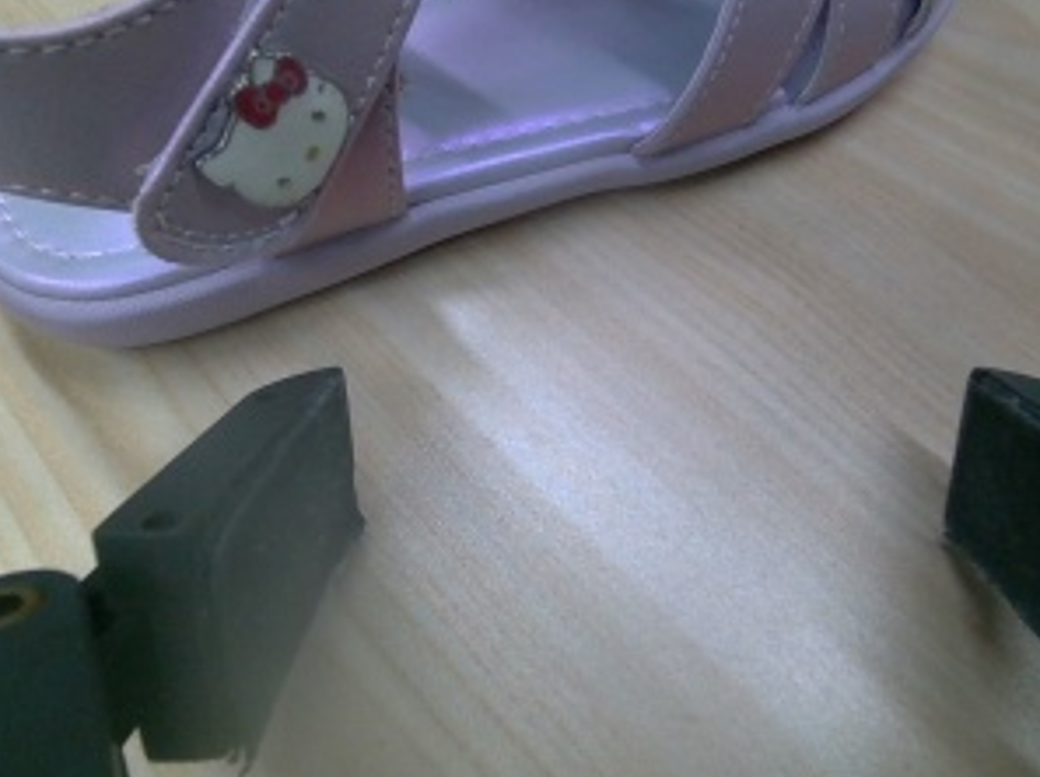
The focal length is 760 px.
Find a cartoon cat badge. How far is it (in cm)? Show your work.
Location: (271, 127)
Edge pixels: (246, 197), (313, 74)
Span in pixels = √((313 - 246)² + (197 - 74)²) = 140 px
Actual span ≈ 1.5 cm
Depth = focal length × actual span / span in pixels = 760 × 1.5 / 140 = 8.1 cm
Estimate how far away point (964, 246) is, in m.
0.12
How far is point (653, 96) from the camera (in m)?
0.12
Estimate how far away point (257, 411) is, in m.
0.08
